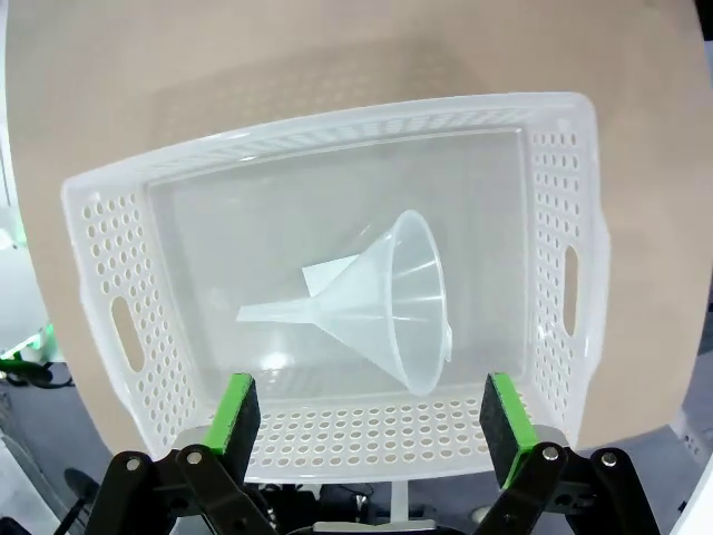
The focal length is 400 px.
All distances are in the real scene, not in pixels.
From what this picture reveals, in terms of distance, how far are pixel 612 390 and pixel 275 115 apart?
0.344 meters

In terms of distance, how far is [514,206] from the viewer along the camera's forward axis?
0.831 ft

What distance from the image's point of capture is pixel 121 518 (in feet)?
0.232

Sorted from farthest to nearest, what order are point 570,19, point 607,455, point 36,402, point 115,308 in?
1. point 36,402
2. point 115,308
3. point 570,19
4. point 607,455

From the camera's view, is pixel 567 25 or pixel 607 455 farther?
pixel 567 25

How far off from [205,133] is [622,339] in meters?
0.353

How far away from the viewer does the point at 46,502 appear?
1.628m

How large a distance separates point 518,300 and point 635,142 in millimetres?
147

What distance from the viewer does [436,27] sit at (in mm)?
221

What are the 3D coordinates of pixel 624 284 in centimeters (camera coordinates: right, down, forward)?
(20.5, 0.9, 26.5)

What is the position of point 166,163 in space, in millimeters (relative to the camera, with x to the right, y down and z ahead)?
(-102, -58, 194)

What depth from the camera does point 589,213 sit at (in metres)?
0.177

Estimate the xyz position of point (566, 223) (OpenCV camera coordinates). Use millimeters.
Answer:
(115, -27, 202)

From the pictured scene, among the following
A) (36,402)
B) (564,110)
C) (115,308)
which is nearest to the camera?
(564,110)

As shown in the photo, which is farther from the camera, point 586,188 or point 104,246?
point 104,246

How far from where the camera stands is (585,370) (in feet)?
0.655

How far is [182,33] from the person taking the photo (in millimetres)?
230

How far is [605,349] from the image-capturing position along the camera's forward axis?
0.282 m

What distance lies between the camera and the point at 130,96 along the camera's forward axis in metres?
0.245

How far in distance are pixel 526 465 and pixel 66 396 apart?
70.00 inches

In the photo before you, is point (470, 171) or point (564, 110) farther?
point (470, 171)

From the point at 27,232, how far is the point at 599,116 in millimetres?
478

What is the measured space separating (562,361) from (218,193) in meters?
0.251
